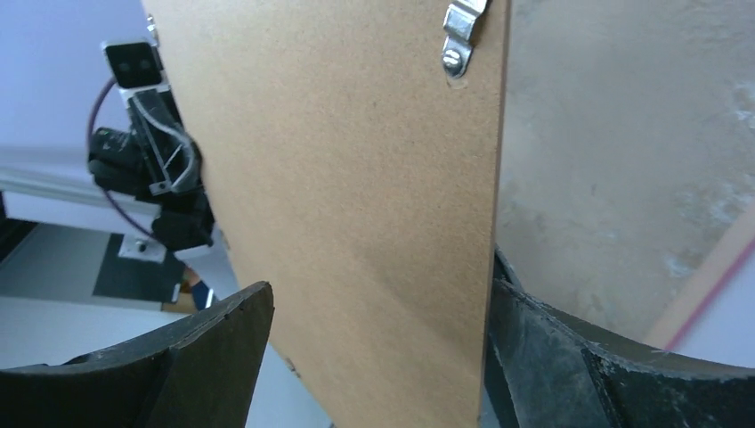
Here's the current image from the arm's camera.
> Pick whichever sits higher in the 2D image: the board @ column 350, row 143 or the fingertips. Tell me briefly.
The board @ column 350, row 143 is higher in the 2D image.
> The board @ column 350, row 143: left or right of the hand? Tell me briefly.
Left for the board @ column 350, row 143.
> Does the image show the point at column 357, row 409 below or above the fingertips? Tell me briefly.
The point at column 357, row 409 appears below the fingertips in the image.
